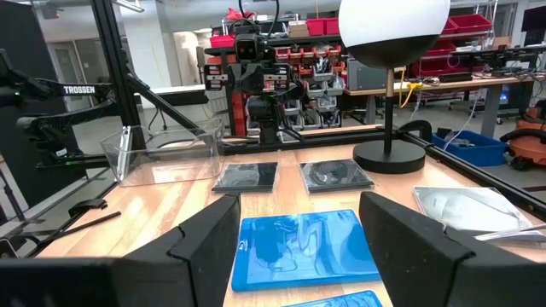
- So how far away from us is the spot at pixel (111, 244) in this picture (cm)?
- About 41.5 centimeters.
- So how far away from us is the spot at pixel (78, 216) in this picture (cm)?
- About 50.6 centimeters.
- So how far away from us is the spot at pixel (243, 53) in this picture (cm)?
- About 58.7 centimeters.
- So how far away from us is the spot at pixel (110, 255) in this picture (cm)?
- About 39.0 centimeters.
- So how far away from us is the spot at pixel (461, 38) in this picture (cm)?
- About 349.1 centimeters.
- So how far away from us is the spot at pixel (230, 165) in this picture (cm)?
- About 67.4 centimeters.
